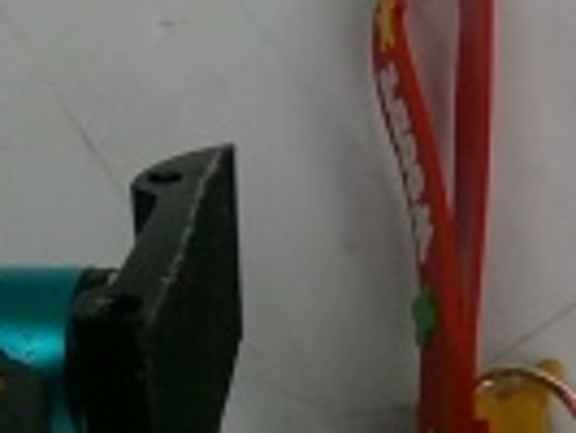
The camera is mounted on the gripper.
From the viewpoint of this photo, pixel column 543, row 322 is 150mm away.
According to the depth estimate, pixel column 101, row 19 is 171mm from the camera.
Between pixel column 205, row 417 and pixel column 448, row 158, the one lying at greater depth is pixel column 448, row 158.
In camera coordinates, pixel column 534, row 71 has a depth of 160mm.
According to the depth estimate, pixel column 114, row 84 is 168mm from the camera.
